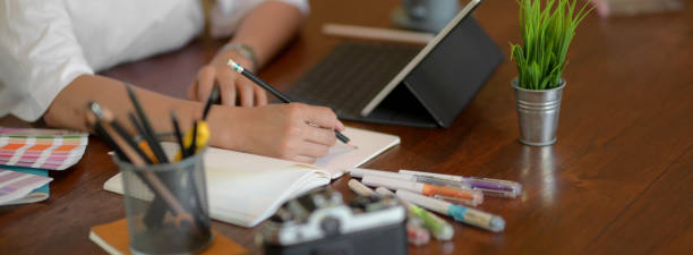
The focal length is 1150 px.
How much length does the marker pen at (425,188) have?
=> 0.13 m.
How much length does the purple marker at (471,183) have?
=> 0.13 m.
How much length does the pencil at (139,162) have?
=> 0.16 m.
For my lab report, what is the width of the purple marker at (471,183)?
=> 0.01 m.
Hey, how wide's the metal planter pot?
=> 0.06 m.
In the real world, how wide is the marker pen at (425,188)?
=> 0.01 m.
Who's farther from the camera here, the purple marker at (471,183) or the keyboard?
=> The keyboard.
